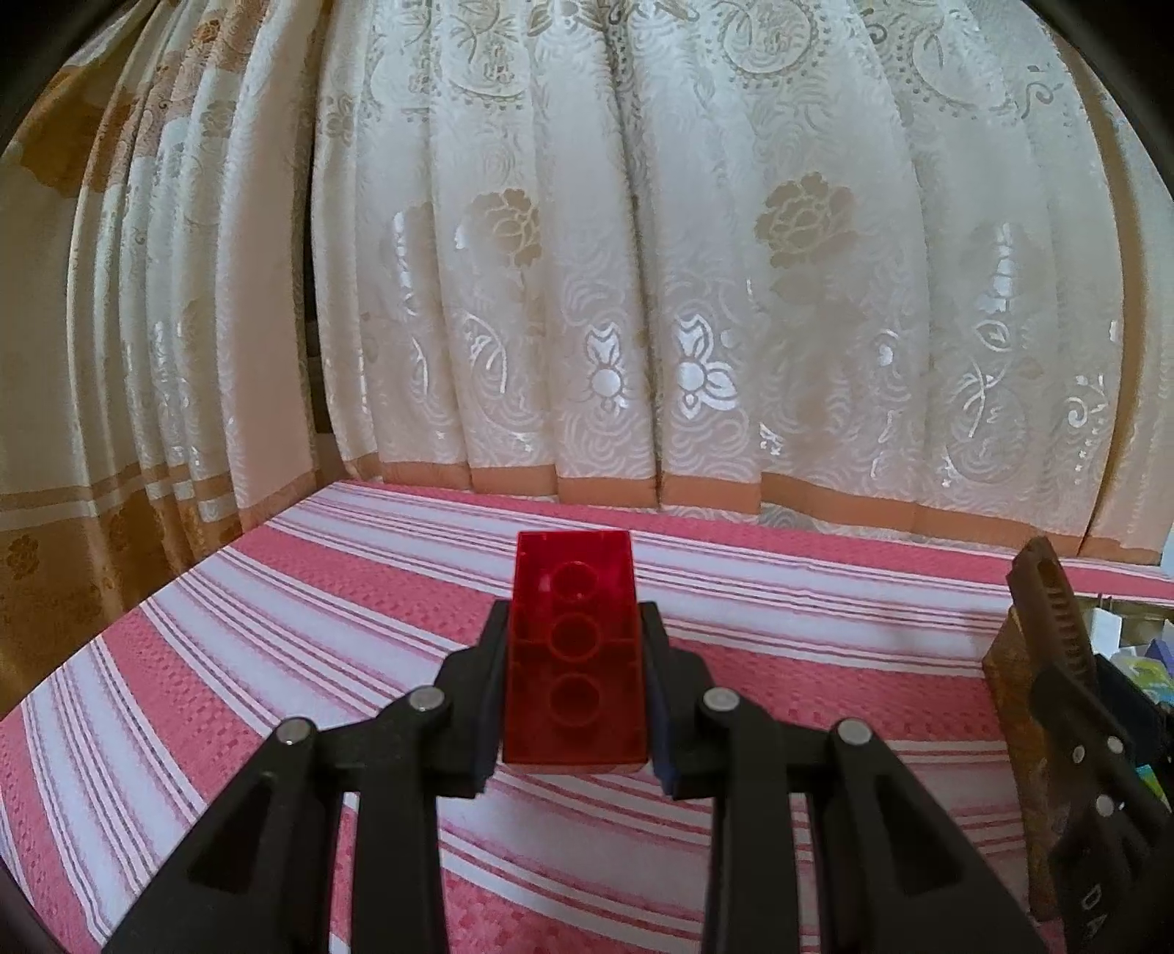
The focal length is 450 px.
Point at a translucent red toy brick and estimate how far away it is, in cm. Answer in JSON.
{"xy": [574, 646], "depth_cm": 10.2}
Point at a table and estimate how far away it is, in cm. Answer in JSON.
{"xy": [293, 624], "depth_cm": 25.6}
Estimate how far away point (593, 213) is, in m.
0.293
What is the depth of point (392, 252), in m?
0.361
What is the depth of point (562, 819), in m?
0.148
